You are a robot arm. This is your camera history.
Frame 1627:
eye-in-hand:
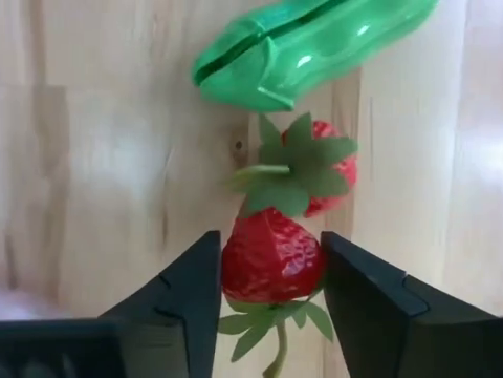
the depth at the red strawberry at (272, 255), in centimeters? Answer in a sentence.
The photo places the red strawberry at (272, 255) at a depth of 9.2 cm.

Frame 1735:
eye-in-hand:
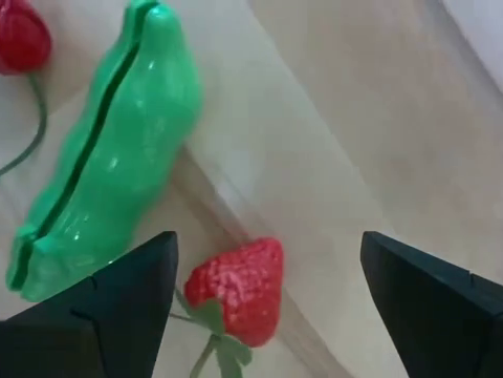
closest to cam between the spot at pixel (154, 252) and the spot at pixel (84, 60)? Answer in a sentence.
When the spot at pixel (154, 252) and the spot at pixel (84, 60) are compared by distance to the camera, the closer is the spot at pixel (154, 252).

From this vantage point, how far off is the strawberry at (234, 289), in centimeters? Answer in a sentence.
The distance from the camera to the strawberry at (234, 289) is 10.9 cm.

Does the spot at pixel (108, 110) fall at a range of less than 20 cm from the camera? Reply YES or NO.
YES

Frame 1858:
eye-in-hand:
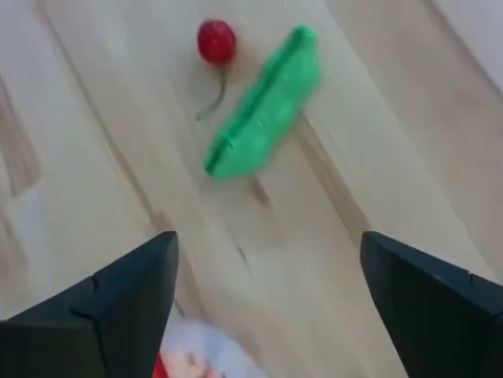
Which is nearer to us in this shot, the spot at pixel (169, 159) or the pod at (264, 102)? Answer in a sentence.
The spot at pixel (169, 159) and the pod at (264, 102) differ in depth, and the closer of them is the pod at (264, 102).

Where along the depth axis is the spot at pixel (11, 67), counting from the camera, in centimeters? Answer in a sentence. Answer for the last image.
The camera depth at the spot at pixel (11, 67) is 25.4 cm.

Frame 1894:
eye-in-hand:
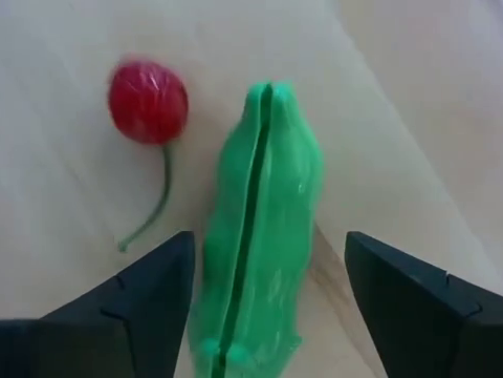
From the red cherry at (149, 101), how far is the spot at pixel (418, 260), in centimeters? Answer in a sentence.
The real-world distance between the red cherry at (149, 101) and the spot at pixel (418, 260) is approximately 8.7 cm.

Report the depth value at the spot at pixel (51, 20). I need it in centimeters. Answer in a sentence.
From where the picture was taken, the spot at pixel (51, 20) is about 12.3 cm away.

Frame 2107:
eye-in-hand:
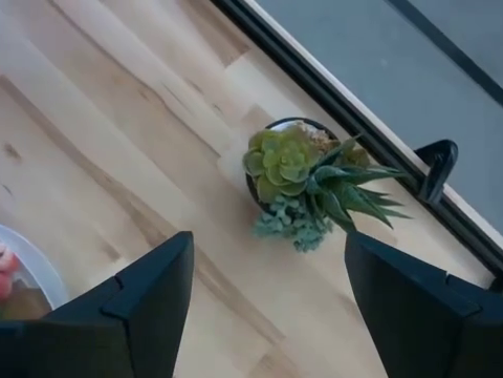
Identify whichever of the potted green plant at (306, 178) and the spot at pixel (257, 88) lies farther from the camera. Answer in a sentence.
Between the spot at pixel (257, 88) and the potted green plant at (306, 178), the one that lies farther from the camera is the spot at pixel (257, 88).

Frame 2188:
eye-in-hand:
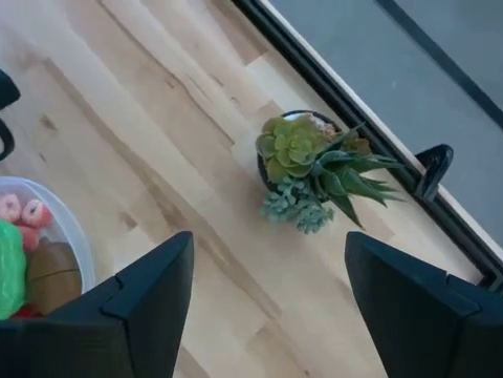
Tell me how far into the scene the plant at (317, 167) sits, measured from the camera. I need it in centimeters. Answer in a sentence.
Relative to the camera, the plant at (317, 167) sits at a depth of 32.6 cm.

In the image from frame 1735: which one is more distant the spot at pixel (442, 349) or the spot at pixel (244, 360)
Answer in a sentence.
Comparing the spot at pixel (442, 349) with the spot at pixel (244, 360), the object at greater depth is the spot at pixel (244, 360).

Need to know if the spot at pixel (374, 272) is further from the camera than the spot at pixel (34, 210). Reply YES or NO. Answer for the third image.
NO

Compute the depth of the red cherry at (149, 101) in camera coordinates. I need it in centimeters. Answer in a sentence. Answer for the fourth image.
From the lens, the red cherry at (149, 101) is about 10.3 cm away.

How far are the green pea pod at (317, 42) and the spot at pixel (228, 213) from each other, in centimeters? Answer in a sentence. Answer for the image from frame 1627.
The distance of the green pea pod at (317, 42) from the spot at pixel (228, 213) is about 6.9 cm.

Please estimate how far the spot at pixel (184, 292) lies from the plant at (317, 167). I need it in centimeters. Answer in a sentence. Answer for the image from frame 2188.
The spot at pixel (184, 292) and the plant at (317, 167) are 25.3 cm apart.

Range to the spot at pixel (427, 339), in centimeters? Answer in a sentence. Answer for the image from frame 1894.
The camera is separated from the spot at pixel (427, 339) by 6.9 cm.

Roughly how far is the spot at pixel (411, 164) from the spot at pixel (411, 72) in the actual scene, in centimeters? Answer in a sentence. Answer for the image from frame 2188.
The spot at pixel (411, 72) lies at a distance from the spot at pixel (411, 164) of about 140.1 cm.

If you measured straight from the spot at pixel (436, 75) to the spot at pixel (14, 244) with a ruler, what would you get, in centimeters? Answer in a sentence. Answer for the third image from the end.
A string stretched from the spot at pixel (436, 75) to the spot at pixel (14, 244) would measure 16.7 cm.

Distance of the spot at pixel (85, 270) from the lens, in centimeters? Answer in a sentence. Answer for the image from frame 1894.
Measured from the camera, the spot at pixel (85, 270) is 12.6 cm away.

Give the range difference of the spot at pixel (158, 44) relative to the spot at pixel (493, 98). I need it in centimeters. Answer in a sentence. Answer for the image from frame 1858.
Relative to the spot at pixel (493, 98), the spot at pixel (158, 44) is further back by 3.9 cm.

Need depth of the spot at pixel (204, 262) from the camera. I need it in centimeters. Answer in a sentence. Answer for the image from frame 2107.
From the look of it, the spot at pixel (204, 262) is 35.6 cm from the camera.

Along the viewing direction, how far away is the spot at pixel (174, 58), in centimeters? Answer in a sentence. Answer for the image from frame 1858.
The distance between the lens and the spot at pixel (174, 58) is 23.0 cm.

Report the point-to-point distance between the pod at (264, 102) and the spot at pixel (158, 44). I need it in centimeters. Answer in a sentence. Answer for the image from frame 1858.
Taking depth into account, the pod at (264, 102) and the spot at pixel (158, 44) are 9.7 cm apart.

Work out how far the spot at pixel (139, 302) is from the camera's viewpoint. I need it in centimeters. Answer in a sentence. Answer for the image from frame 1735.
The camera sees the spot at pixel (139, 302) at a depth of 7.4 cm.

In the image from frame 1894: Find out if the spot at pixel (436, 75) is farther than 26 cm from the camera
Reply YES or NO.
NO

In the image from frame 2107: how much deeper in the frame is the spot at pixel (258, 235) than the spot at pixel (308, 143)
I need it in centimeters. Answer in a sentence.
How much farther the spot at pixel (258, 235) is than the spot at pixel (308, 143) from the camera: 5.2 cm.

